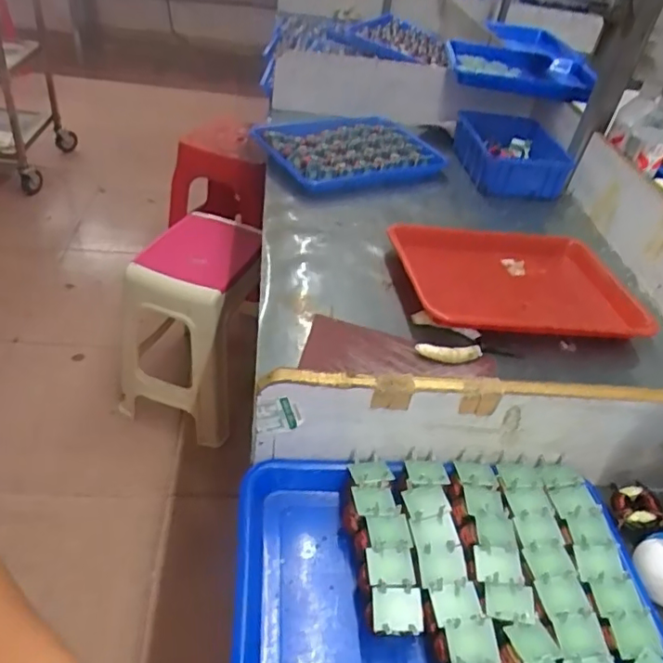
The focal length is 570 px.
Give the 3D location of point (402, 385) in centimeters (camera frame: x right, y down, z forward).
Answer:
(5.9, 4.5, 47.4)

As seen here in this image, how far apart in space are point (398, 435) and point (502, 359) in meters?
0.268

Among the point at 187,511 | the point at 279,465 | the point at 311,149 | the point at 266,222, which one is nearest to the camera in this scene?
the point at 279,465

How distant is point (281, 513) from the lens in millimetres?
506

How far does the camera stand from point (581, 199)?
3.739 feet

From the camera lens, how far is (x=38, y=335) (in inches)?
67.72

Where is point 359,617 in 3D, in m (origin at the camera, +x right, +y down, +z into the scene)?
(0.022, 0.223, 0.443)

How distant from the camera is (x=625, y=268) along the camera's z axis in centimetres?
97.1

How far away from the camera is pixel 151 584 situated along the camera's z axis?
4.021 feet

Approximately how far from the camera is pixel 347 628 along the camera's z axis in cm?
43.6

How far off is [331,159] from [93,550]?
97.0 centimetres

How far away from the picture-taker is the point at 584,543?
1.559 ft

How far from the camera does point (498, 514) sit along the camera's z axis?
0.486 m

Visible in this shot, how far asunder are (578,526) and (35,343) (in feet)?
5.392

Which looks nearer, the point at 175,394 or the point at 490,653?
the point at 490,653

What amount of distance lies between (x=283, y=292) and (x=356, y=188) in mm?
363

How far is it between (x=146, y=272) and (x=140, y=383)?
332mm

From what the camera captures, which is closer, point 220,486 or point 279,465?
point 279,465

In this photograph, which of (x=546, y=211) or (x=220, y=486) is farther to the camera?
(x=220, y=486)

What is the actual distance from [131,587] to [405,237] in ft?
3.109

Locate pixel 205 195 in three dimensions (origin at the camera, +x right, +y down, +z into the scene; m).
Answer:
(-0.429, -0.464, 1.935)

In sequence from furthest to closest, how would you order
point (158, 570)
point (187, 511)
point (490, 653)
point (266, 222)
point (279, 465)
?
point (187, 511), point (158, 570), point (266, 222), point (279, 465), point (490, 653)

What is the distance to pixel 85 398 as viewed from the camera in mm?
1602
